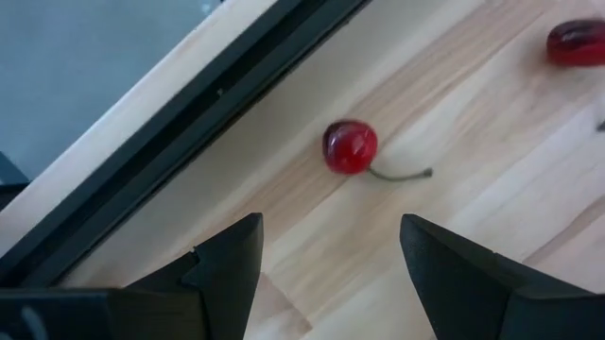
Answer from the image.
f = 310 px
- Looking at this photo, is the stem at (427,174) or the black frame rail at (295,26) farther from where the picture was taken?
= stem
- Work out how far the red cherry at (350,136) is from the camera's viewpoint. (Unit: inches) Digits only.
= 4.8
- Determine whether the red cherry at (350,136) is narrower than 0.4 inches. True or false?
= false
